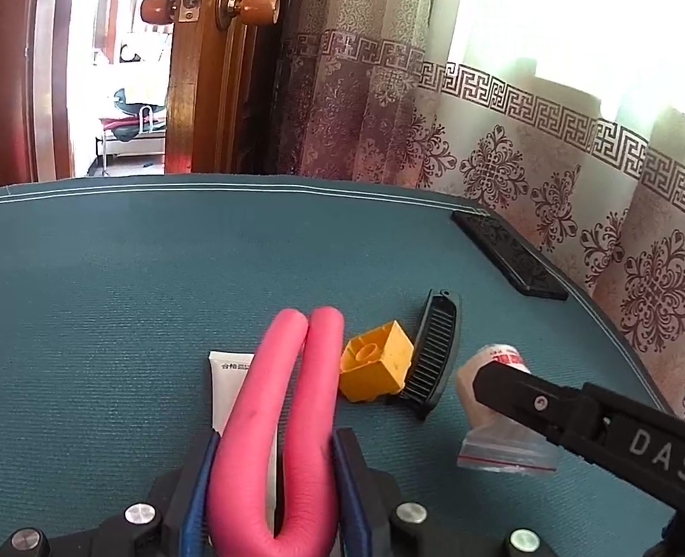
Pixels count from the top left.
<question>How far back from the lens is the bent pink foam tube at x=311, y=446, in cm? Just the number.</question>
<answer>10.2</answer>
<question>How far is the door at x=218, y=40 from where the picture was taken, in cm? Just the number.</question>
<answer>43.7</answer>
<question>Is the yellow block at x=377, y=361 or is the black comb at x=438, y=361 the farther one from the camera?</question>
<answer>black comb</answer>
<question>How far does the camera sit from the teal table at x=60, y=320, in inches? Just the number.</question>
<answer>7.2</answer>
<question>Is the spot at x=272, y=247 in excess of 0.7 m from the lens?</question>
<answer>no</answer>
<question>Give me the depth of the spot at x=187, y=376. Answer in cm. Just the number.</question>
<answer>17.7</answer>
